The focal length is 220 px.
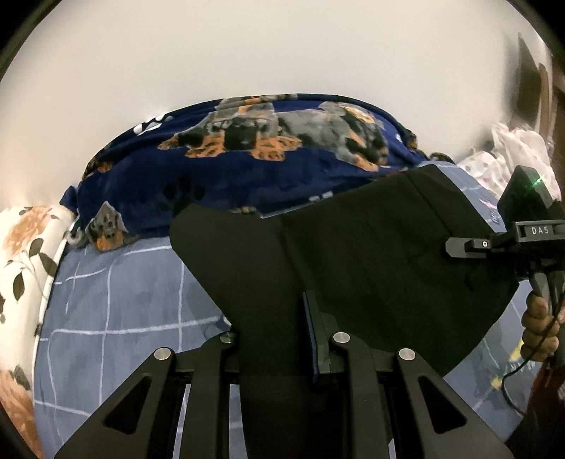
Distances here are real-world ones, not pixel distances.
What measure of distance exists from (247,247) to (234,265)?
17 mm

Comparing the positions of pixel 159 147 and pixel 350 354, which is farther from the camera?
pixel 159 147

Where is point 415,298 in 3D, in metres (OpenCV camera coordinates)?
(0.088, 0.040, 0.121)

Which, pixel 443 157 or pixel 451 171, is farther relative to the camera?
pixel 443 157

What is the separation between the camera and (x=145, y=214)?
28.1 centimetres

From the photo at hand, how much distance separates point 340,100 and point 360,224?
0.372 m

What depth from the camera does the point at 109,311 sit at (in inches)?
8.39

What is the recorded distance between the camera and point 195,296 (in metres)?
0.241

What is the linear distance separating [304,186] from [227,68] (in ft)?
0.950

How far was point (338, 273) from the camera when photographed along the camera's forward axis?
0.464ft

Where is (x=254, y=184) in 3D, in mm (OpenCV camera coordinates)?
(-42, -80, 307)

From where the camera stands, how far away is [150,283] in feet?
0.817

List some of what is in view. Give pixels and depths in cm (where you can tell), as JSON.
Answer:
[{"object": "navy dog-print blanket", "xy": [247, 155], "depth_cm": 29.7}, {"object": "black pants", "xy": [353, 254], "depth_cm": 15.1}, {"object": "blue checked bedspread", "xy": [117, 300], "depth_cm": 22.5}, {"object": "floral pillow", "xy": [24, 239]}]

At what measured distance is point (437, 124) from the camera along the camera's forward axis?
546 millimetres

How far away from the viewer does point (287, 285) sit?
127 millimetres

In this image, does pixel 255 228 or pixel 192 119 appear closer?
pixel 255 228

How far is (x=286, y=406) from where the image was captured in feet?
0.241

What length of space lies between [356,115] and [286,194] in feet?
0.730
